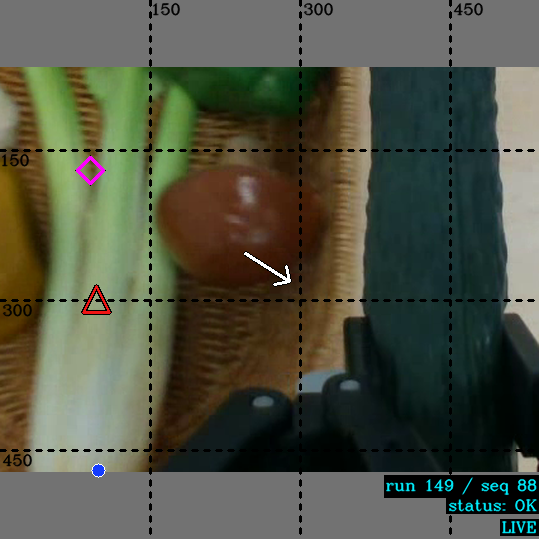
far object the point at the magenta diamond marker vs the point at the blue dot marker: The point at the magenta diamond marker
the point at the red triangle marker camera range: 367 mm
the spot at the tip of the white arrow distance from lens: 388 mm
